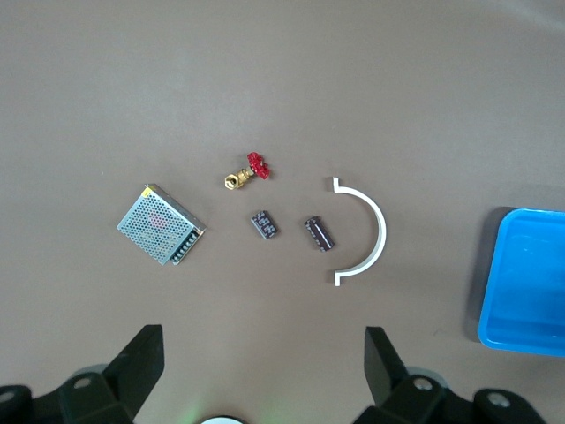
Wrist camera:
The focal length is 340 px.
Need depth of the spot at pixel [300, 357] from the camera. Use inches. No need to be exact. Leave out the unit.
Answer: 27
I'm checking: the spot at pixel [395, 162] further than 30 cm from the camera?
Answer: Yes
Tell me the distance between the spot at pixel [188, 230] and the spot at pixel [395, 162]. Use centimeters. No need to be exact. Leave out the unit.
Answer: 39
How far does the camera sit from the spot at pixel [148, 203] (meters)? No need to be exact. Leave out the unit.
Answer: 0.61
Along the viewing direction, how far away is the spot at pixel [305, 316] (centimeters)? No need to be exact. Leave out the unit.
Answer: 67
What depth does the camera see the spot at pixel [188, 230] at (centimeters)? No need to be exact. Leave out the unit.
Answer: 61
